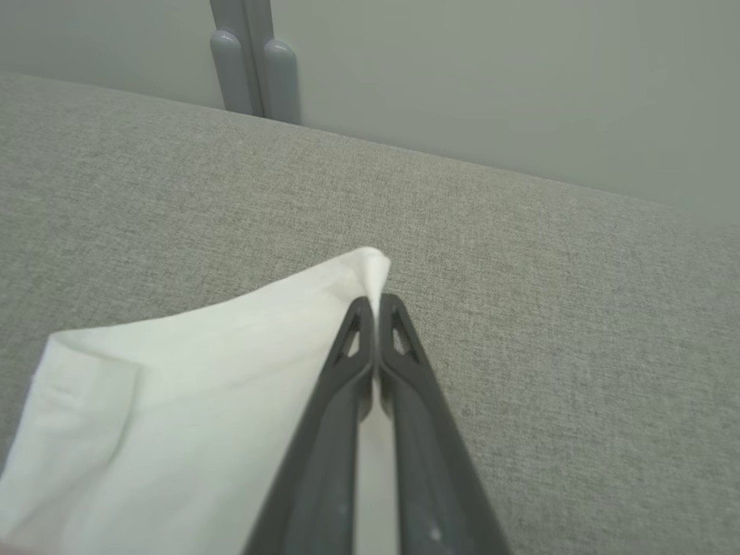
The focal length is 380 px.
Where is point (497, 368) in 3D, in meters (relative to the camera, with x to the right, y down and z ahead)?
(0.049, 0.034, 0.146)

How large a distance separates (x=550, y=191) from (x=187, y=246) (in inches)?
7.24

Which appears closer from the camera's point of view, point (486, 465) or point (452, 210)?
point (486, 465)

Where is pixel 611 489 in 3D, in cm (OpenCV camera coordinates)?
(8.3, 7.3, 13.0)

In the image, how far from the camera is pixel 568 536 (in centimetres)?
12.1

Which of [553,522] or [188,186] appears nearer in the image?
[553,522]

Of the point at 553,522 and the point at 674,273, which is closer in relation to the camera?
the point at 553,522

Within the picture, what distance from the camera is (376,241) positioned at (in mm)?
169

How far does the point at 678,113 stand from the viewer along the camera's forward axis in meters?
0.425

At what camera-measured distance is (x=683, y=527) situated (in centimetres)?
12.7

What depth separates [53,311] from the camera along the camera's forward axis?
5.23 inches

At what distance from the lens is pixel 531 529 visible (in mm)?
121

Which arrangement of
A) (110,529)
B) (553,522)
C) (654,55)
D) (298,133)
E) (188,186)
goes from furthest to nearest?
(654,55)
(298,133)
(188,186)
(553,522)
(110,529)

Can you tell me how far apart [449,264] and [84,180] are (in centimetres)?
16.8

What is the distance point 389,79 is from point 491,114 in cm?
13.2

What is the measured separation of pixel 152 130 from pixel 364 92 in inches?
13.37

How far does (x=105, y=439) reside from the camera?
108mm

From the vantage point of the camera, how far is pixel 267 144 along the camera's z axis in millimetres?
197

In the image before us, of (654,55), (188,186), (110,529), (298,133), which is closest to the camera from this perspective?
(110,529)

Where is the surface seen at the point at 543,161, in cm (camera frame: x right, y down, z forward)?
(23.1, -15.5, 51.1)

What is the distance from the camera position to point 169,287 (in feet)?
0.470

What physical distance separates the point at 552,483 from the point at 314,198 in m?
0.147

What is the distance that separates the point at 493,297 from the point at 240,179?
0.416 feet
